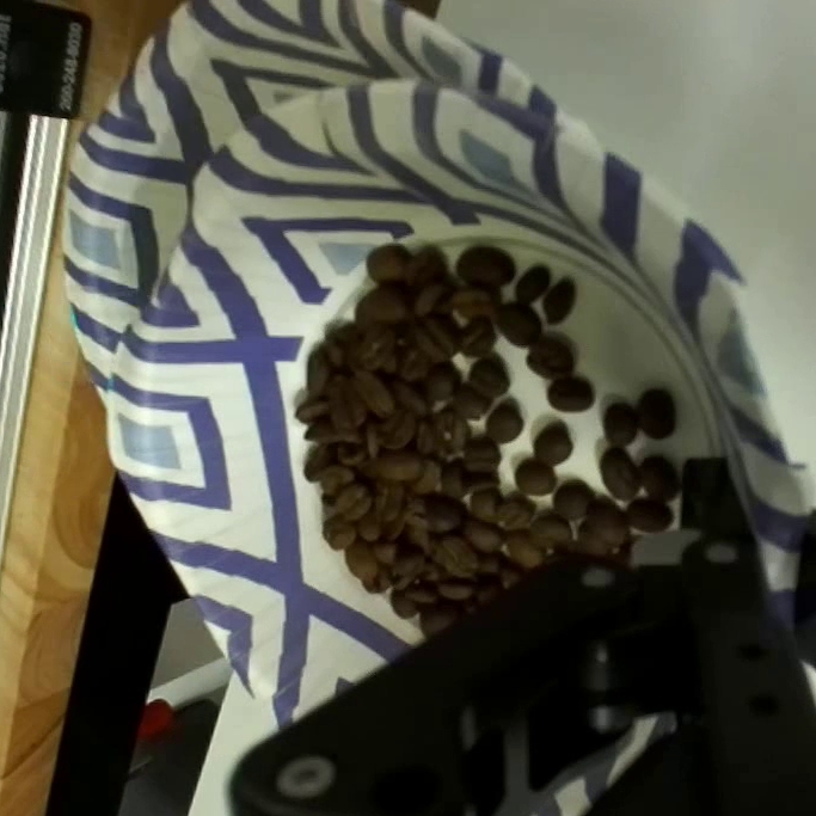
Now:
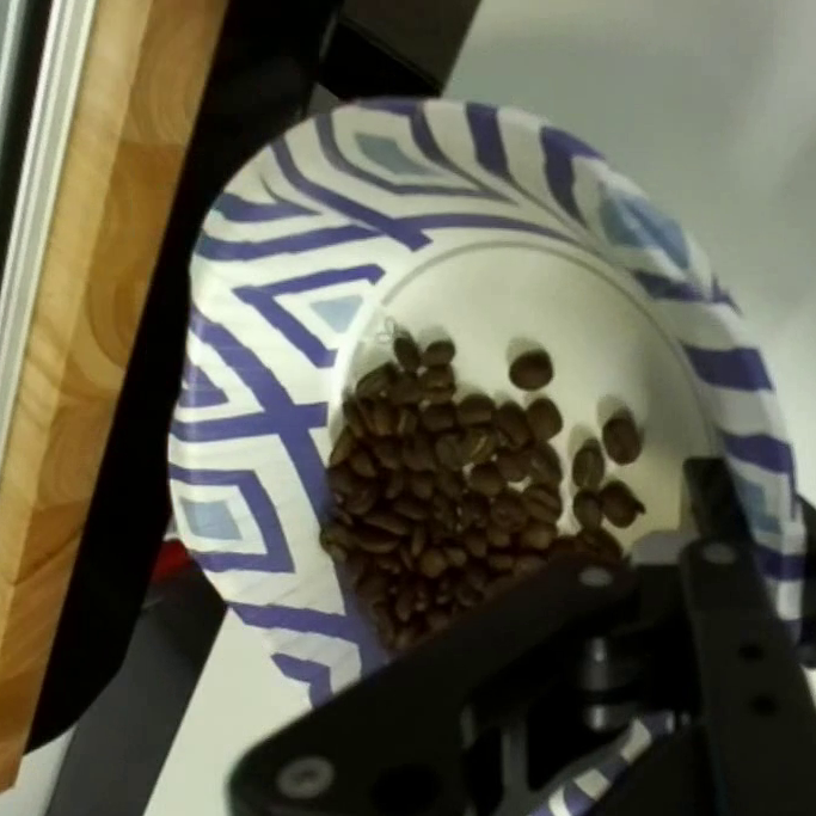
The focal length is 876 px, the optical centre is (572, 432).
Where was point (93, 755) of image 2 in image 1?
out of view
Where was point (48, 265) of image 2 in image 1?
[17, 491]
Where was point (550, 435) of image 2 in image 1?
hidden
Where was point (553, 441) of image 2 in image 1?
hidden
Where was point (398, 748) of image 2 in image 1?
on the gripper
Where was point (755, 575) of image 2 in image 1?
on the gripper
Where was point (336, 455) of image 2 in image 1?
hidden
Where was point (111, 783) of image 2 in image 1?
out of view
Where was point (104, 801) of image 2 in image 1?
out of view
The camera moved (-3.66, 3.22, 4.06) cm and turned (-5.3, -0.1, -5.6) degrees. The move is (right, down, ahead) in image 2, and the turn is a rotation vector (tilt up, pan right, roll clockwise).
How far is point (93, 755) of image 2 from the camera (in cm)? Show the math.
In image 1: out of view, so can't triangulate
Estimated depth ~ 88.8 cm
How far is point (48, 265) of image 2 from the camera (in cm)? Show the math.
In image 1: (17, 491)
Lens distortion: small
Without the rotation = (17, 491) rotated by (5.3, 0.1, 5.6) degrees = (19, 356)
Disparity in y = 356 - 265 = 91 px
Pixels from centre = 356 - 432 = -76 px
Depth = (focal length * move down - pixels from centre * move ahead) / disparity = (876 * 3.22 - (-76) * 4.06) / 91 = (2820.72 - (-308.56)) / 91 = 3129.28 / 91 = 34.4 cm
